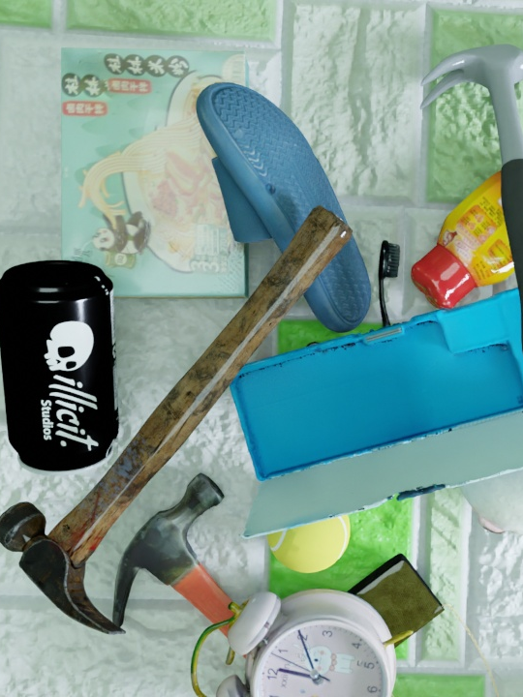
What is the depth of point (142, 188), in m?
0.68
